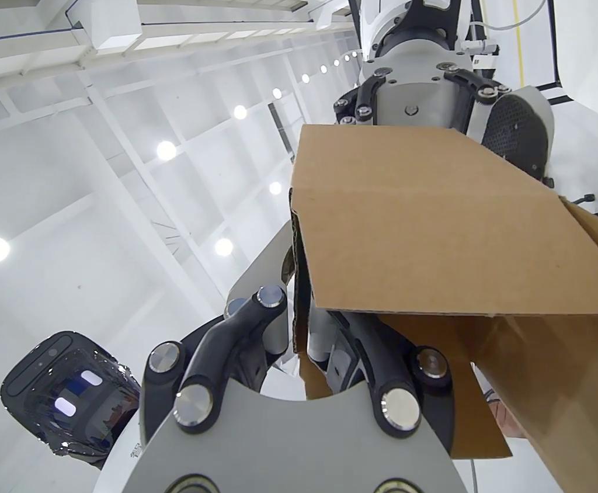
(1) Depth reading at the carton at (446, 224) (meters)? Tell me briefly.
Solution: It's about 0.084 meters away.
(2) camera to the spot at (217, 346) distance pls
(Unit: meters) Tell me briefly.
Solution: 0.076 meters or so.
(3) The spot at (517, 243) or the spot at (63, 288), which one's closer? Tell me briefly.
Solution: The spot at (517, 243) is in front.
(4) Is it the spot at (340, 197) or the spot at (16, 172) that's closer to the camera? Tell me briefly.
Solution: The spot at (340, 197) is closer.
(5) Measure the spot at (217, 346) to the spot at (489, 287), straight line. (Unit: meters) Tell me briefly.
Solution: Estimated: 0.073 meters.
